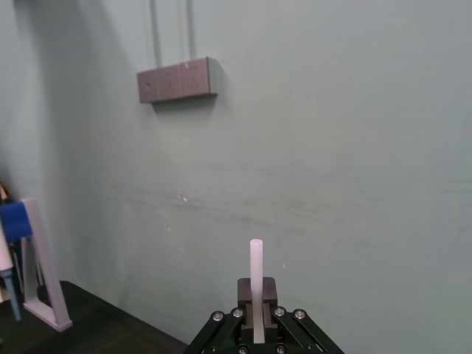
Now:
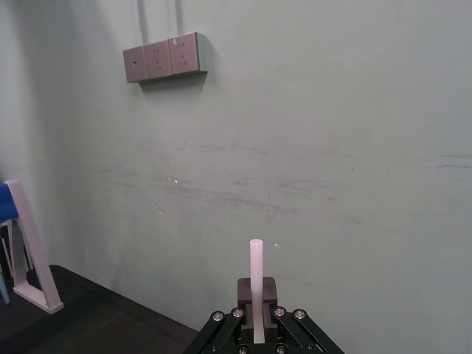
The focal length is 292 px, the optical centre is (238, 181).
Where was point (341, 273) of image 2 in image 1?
[350, 296]
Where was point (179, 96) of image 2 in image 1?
[190, 116]
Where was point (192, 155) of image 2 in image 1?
[201, 174]
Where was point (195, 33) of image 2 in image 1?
[207, 58]
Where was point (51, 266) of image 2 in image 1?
[61, 282]
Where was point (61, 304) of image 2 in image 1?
[70, 321]
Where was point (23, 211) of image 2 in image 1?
[37, 228]
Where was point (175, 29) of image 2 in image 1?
[188, 54]
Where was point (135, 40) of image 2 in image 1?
[148, 64]
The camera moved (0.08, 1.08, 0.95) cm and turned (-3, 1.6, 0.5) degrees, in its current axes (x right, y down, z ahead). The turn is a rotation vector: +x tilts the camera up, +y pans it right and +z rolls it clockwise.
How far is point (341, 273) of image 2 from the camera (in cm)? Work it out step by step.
Match in image 1: (350, 296)
Lens distortion: small
With the camera's turn undone = (350, 296) rotated by (3, -1.6, -0.5) degrees = (340, 277)
Shift in y = 277 - 273 = 4 px, too small to triangulate
Depth ≈ 65.0 cm
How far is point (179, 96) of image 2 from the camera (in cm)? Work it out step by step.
Match in image 1: (190, 116)
Lens distortion: small
With the camera's turn undone = (190, 116) rotated by (3, -1.6, -0.5) degrees = (180, 100)
Shift in y = 100 - 96 = 4 px, too small to triangulate
Depth ≈ 78.3 cm
